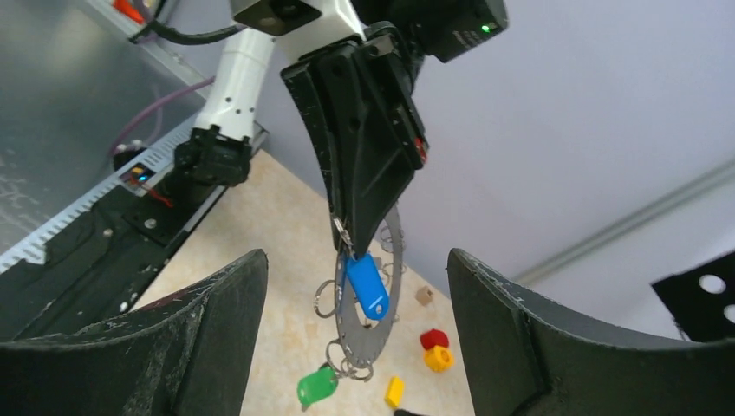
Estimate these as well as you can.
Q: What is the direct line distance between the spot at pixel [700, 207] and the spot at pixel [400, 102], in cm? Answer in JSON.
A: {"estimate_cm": 83.8}
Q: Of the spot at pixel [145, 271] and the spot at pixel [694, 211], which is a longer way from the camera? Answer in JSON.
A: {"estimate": "spot at pixel [694, 211]"}
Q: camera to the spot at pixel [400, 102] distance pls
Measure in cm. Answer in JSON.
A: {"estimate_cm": 24.7}
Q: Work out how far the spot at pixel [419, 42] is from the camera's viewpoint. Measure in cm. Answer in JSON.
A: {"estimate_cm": 28.2}
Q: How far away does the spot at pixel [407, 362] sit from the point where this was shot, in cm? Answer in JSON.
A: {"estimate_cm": 73.4}
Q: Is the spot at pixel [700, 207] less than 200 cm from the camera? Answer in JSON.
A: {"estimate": true}
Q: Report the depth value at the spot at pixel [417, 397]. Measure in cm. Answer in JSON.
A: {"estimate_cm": 69.5}
